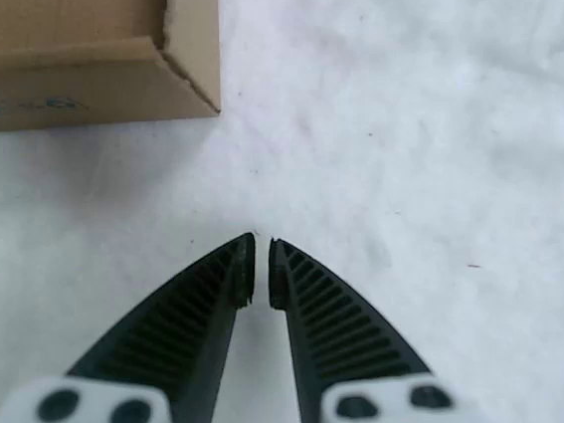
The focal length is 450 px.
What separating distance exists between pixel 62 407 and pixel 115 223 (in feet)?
0.320

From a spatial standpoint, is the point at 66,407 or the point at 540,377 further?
the point at 540,377

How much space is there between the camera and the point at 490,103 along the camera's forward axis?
0.156 meters

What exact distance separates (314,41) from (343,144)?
40mm

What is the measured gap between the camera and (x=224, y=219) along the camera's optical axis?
16.2cm

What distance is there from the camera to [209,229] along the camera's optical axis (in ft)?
0.531

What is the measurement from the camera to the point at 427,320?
0.148 metres

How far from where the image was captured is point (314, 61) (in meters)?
0.162

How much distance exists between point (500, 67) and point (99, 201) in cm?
15.1

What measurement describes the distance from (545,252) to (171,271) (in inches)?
5.03

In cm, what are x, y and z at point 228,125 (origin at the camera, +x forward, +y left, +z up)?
(16.4, 2.0, 3.1)

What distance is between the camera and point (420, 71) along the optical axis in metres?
0.159

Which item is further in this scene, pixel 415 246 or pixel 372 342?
pixel 415 246

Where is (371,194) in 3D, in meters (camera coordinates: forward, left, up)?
(0.157, -0.031, 0.006)

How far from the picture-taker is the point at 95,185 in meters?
0.168

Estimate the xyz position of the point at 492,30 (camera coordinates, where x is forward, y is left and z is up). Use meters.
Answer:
(0.155, -0.073, 0.063)

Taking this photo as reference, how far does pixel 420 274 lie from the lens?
153 mm

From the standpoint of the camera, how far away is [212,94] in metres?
0.147

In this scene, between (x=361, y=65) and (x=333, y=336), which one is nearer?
(x=333, y=336)

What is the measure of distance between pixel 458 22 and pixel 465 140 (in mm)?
42

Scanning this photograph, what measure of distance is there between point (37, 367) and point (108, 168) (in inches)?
3.03
